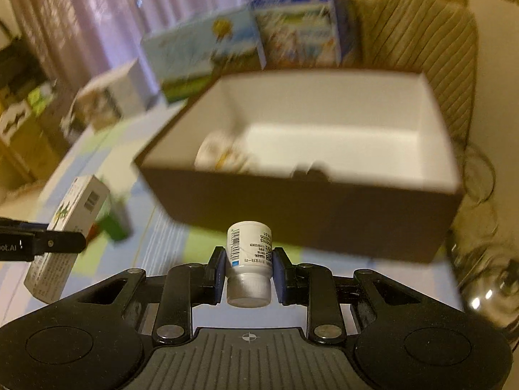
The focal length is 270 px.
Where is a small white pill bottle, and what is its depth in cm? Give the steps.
Location: (249, 253)
Edge pixels: (249, 221), (249, 308)
Apparent span = 308 − 221 = 87 px
True span ≈ 4.5 cm
Depth = focal length × true span / apparent span = 270 × 4.5 / 87 = 14.0 cm
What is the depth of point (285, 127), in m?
0.472
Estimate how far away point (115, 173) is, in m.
0.520
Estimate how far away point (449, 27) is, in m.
0.495
